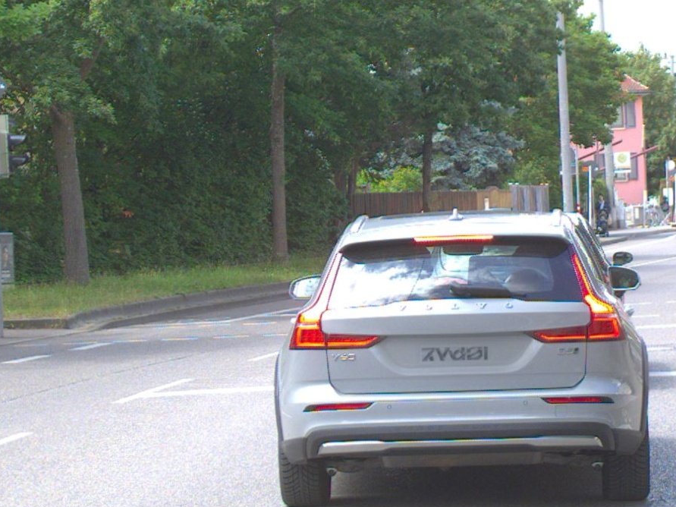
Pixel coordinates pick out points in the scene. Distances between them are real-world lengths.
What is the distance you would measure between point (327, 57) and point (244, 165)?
30.4ft

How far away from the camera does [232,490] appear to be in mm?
14532

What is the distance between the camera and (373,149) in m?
68.9

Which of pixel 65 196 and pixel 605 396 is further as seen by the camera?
pixel 65 196

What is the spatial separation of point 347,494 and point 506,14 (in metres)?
43.4

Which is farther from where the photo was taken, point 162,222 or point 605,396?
point 162,222

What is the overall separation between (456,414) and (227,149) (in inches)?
1979

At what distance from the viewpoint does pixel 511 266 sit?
14.0 m

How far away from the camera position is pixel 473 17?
56249mm

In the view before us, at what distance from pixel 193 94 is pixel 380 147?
60.1 ft

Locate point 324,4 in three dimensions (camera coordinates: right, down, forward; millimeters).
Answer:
(-278, -5092, 53675)

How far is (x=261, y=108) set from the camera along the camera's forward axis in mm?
63769

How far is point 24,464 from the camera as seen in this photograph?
55.6ft

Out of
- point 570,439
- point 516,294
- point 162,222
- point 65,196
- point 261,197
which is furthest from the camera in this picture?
point 261,197

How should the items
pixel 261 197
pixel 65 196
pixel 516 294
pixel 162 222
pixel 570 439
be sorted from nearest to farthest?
pixel 570 439 → pixel 516 294 → pixel 65 196 → pixel 162 222 → pixel 261 197

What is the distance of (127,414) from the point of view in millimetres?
21159

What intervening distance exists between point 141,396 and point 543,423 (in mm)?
11498

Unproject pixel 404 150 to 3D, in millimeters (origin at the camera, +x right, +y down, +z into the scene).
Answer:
(1938, -2960, 75113)

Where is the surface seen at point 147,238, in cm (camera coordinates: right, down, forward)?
(-430, -32, 5862)

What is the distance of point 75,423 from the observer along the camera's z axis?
20.7m

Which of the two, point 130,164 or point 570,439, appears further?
point 130,164

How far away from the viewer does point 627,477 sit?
12.8m

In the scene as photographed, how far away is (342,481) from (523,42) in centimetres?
4390
